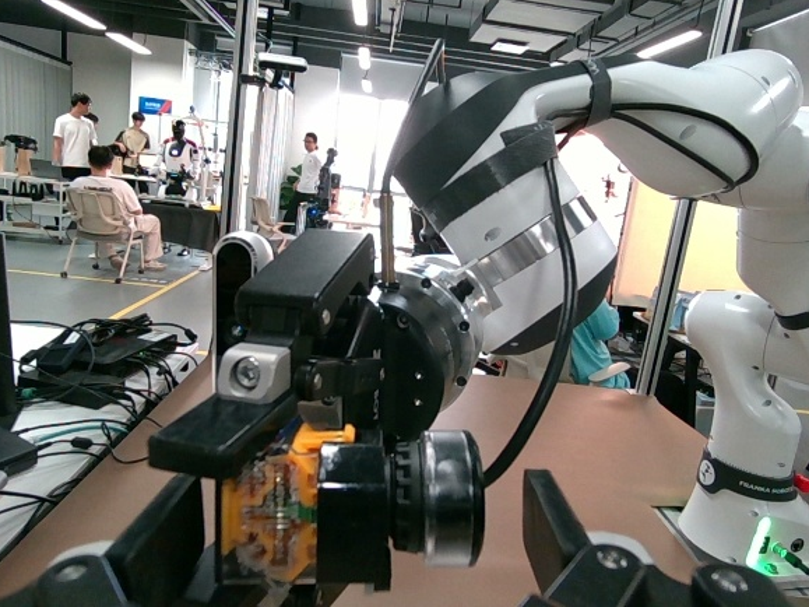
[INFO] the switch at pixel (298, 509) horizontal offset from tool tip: 1.6 cm left.
